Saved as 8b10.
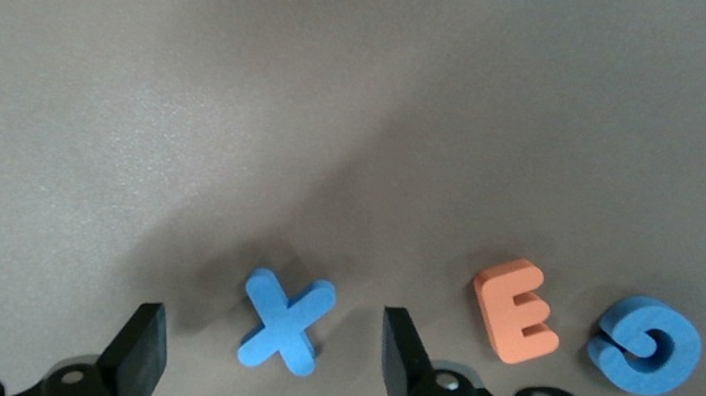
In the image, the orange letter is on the right.
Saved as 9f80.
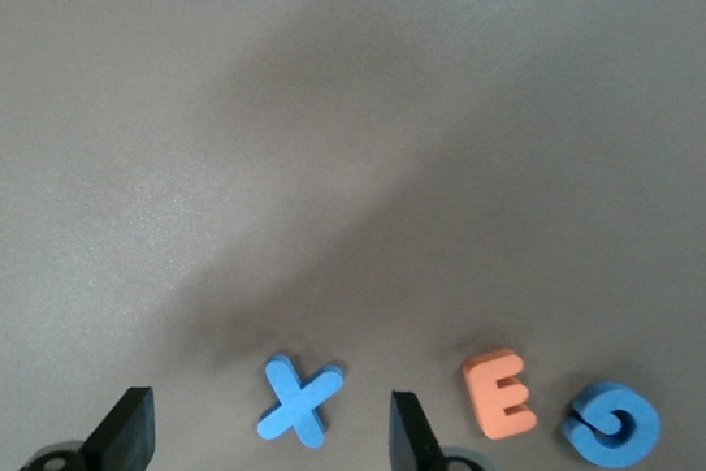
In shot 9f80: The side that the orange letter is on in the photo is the right.
